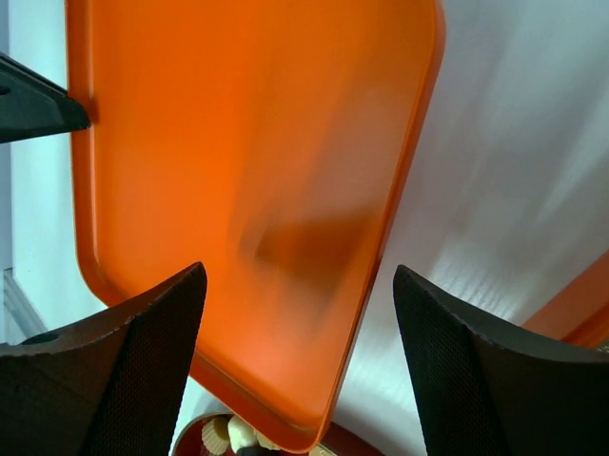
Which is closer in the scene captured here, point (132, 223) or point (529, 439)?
point (529, 439)

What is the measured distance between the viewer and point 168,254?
7.83 inches

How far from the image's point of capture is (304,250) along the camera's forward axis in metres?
0.149

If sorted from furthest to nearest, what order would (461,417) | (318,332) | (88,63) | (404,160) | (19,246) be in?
(19,246) → (88,63) → (318,332) → (404,160) → (461,417)

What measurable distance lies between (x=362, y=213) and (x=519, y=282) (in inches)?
3.06

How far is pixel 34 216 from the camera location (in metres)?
0.470

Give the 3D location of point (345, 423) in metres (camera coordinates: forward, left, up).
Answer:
(0.226, -0.024, -0.119)

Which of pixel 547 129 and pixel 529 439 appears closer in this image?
pixel 529 439

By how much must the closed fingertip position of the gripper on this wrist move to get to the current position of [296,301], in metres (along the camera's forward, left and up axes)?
(0.007, 0.001, -0.013)

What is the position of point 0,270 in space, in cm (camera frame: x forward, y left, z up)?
(58.9, 48.8, -6.8)

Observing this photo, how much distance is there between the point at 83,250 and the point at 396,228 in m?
0.194

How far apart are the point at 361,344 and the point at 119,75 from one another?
0.192m

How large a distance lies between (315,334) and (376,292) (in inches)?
2.13

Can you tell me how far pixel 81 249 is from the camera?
0.234m

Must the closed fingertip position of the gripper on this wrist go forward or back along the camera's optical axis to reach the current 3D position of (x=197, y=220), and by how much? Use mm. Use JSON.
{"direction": "forward", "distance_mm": 32}

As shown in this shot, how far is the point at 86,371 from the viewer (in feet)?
0.218

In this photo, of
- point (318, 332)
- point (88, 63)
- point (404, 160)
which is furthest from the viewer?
point (88, 63)

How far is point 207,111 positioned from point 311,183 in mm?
61

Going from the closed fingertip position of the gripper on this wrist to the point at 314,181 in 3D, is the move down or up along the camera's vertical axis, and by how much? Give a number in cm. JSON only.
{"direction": "up", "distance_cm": 3.5}

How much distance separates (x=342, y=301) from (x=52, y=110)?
0.175 metres

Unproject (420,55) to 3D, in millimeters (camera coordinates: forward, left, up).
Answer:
(107, -33, 50)

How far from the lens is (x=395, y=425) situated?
0.671 ft

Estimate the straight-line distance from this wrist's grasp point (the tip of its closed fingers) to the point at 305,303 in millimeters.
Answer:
14

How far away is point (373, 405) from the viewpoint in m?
0.211

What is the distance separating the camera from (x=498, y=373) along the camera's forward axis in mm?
69

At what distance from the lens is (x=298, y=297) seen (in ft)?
0.510

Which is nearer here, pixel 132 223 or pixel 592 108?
pixel 592 108
